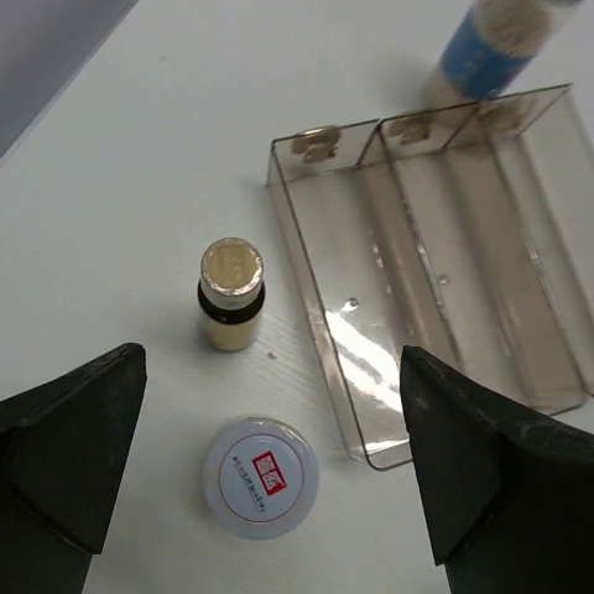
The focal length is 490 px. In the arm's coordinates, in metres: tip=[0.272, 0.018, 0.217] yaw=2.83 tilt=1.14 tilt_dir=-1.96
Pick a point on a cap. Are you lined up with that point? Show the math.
Cap: at (262, 467)
Spot straight below the gripper: (236, 395)
Offset right in the picture ≈ 0.009 m
Offset up in the picture ≈ -0.042 m
Picture right, in the arm's axes = (cos(yaw), sin(yaw)) = (cos(2.83), sin(2.83)) = (-0.952, 0.307)
Picture up, in the arm's axes = (-sin(yaw), cos(yaw)) = (-0.307, -0.952)
Move = offset right × picture right + offset up × picture up = 0.009 × (-0.952, 0.307) + (-0.042) × (-0.307, -0.952) = (0.004, 0.043) m
New position = tip + move = (0.272, 0.018) + (0.004, 0.043) = (0.276, 0.061) m
Length of the move = √(0.004² + 0.043²) = 0.043 m
Lined up (within 0.02 m)? 0.043 ≥ 0.02, so no
